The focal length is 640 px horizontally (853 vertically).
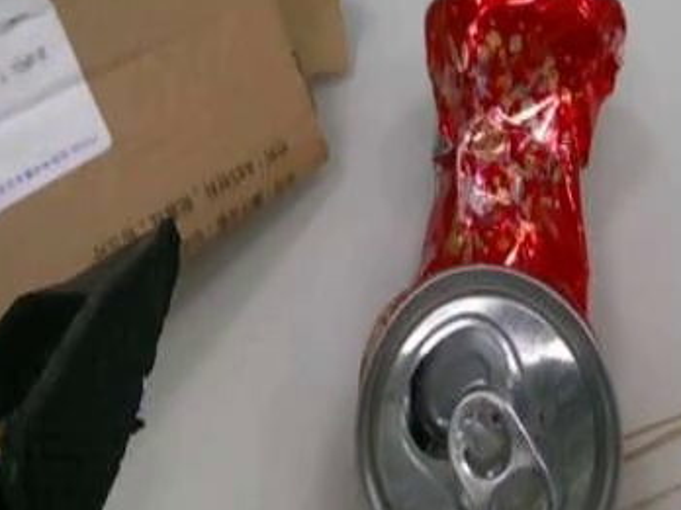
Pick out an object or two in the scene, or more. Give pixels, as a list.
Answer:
- crushed red can (505, 268)

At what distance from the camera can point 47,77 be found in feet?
0.561

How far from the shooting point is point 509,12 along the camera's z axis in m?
0.157

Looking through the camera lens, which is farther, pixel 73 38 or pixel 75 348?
pixel 73 38

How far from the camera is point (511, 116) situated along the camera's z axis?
16.4cm

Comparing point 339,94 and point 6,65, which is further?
point 339,94

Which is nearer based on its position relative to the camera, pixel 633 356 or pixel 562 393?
pixel 562 393

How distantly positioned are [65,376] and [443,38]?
119 mm

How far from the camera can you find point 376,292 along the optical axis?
18.7cm

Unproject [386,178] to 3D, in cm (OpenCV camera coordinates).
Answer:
(1.6, -1.9, 20.6)

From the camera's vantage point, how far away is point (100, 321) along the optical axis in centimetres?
9.3

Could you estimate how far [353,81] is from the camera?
0.757ft

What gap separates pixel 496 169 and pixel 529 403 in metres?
0.053

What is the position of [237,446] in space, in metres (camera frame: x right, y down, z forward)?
(-0.027, 0.039, 0.176)

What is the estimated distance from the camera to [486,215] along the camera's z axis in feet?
0.520

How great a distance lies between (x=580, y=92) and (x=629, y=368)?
5.5cm

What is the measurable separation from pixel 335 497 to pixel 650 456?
3.07 inches

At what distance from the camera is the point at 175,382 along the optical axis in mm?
190
